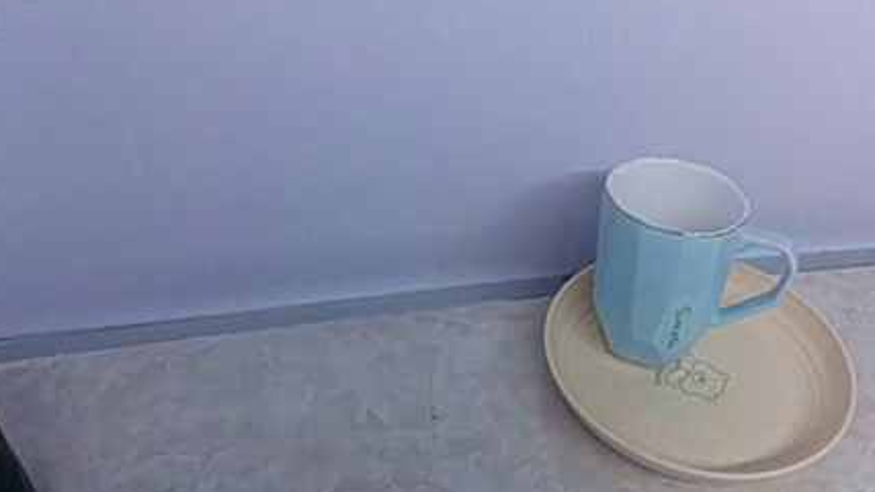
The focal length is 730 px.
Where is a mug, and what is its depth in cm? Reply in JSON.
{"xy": [675, 236], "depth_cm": 36.2}
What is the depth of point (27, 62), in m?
0.335
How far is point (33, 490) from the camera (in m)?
0.341
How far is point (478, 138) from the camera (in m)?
0.444
